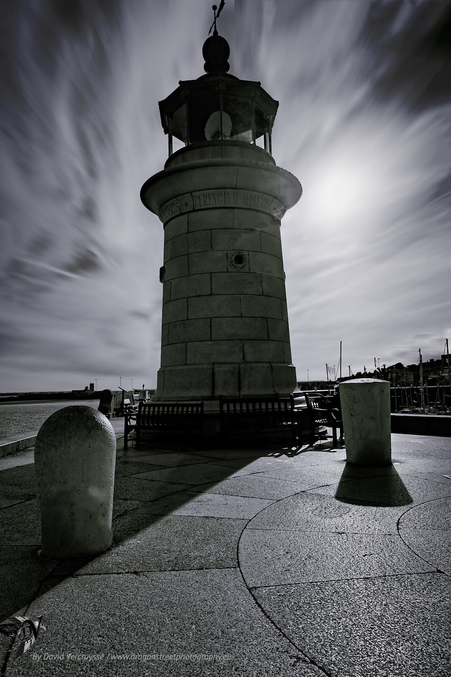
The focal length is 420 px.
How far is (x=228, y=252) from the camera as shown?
962 centimetres

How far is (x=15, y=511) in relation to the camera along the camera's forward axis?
3.96 meters

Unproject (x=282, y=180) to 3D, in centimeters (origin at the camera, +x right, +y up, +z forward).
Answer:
(137, 383, 1011)

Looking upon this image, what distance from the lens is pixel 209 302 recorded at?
9406mm

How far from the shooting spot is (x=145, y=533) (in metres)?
3.23

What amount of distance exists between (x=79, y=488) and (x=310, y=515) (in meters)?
1.90

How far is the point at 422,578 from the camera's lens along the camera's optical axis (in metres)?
2.31

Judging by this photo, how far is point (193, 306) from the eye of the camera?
9531 millimetres

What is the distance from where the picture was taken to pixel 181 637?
71.9 inches

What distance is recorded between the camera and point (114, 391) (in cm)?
1934

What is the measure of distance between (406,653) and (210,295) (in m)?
8.14

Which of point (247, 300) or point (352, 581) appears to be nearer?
point (352, 581)

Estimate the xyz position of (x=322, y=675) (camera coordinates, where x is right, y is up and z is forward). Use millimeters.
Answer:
(365, -1271, 1575)

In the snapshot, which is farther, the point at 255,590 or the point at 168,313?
the point at 168,313

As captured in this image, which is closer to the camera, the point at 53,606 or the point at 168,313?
the point at 53,606

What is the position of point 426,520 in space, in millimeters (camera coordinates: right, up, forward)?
(1583, -1431, 3291)

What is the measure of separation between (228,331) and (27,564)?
22.6 ft

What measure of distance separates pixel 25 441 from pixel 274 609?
8198mm

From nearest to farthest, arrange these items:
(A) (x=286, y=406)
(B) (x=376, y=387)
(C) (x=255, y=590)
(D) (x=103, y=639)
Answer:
(D) (x=103, y=639), (C) (x=255, y=590), (B) (x=376, y=387), (A) (x=286, y=406)

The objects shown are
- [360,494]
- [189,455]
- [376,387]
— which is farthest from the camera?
[189,455]

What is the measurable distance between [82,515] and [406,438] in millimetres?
7606

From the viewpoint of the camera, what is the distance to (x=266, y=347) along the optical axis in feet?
30.9

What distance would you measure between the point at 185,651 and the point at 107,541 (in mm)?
1382
